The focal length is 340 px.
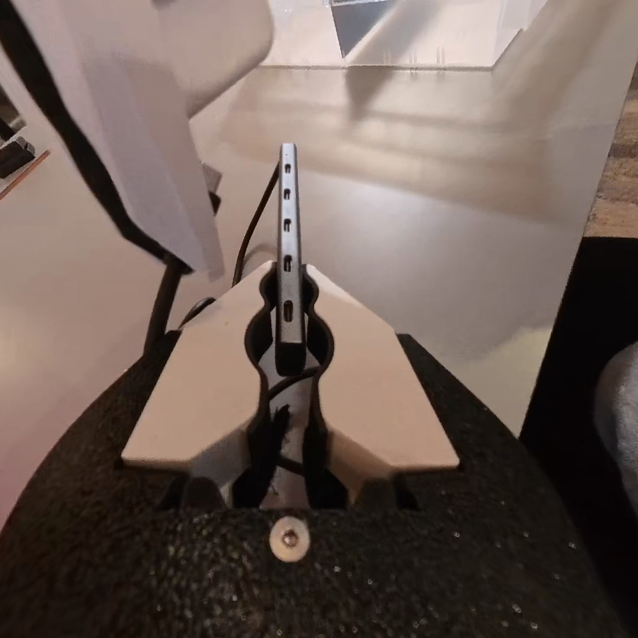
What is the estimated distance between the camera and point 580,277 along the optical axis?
0.290 m

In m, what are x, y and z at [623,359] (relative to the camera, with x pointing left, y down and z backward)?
(-0.182, 0.023, -0.228)

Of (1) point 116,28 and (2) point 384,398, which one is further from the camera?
(2) point 384,398

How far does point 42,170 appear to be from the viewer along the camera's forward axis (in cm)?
39.9

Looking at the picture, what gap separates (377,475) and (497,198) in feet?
0.622

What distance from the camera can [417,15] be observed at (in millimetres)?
249

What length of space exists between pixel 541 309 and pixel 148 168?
6.69 inches

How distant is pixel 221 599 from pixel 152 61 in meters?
0.088

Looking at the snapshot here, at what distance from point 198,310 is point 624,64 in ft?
1.015

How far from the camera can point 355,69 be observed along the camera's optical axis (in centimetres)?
31.1

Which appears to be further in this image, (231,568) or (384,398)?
(384,398)

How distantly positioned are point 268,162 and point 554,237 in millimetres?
207

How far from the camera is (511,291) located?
0.174 meters

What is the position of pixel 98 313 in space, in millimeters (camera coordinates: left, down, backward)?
(166, -5, -242)

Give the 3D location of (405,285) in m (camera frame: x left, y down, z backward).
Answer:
(-0.046, -0.019, -0.189)

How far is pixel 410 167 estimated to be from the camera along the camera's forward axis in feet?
0.760

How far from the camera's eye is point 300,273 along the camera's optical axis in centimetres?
11.9

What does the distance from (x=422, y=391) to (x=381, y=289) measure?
0.379ft

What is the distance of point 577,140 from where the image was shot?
0.678ft

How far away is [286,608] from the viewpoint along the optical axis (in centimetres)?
4.5
